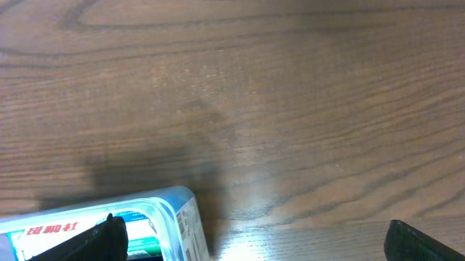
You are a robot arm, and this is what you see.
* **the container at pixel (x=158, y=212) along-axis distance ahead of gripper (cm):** 7.6
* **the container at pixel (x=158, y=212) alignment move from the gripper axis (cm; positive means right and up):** (-6.9, -5.0)
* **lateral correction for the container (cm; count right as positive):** -6.9
